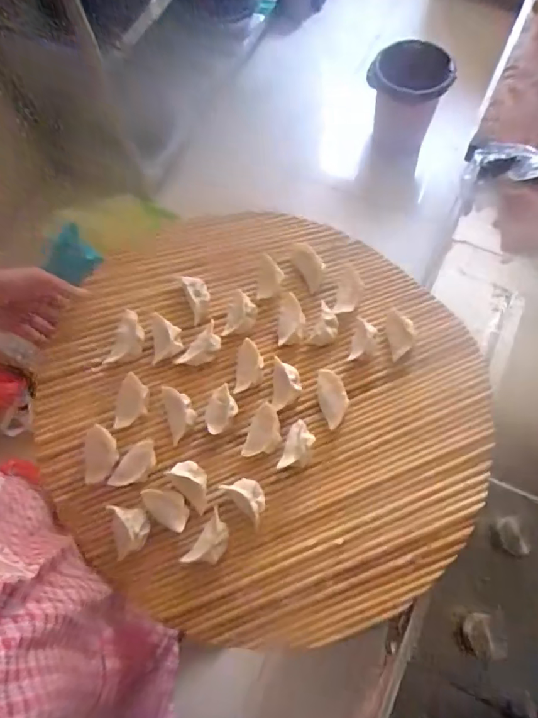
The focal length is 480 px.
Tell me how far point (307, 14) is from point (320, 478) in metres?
2.396

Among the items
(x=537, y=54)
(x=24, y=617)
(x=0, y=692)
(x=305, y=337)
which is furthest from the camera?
(x=537, y=54)

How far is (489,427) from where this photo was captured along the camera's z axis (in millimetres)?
547

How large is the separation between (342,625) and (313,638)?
3.2 centimetres

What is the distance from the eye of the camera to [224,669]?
1.127 meters

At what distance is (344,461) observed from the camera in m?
0.545

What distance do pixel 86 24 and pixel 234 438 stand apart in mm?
1215

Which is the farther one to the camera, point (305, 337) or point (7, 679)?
point (305, 337)

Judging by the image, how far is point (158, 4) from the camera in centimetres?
142.7

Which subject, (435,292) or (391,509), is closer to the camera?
(391,509)

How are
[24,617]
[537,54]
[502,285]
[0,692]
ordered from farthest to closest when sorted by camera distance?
[537,54]
[502,285]
[24,617]
[0,692]

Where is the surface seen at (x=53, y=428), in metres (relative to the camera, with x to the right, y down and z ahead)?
(-0.239, 0.077, 0.527)

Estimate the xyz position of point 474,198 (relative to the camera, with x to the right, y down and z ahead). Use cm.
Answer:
(30.7, -23.9, 70.9)

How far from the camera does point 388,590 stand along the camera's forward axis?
0.492 m

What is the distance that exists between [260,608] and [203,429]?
0.645 feet

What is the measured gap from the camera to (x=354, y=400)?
1.868ft

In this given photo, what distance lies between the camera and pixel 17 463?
19.95 inches

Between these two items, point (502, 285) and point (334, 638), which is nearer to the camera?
point (334, 638)

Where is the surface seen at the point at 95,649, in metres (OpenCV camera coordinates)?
(-0.161, 0.269, 0.441)

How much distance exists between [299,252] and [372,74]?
1.357 m

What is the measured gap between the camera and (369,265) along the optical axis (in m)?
0.658

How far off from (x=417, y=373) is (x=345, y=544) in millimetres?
221

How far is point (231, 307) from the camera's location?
1.922 ft
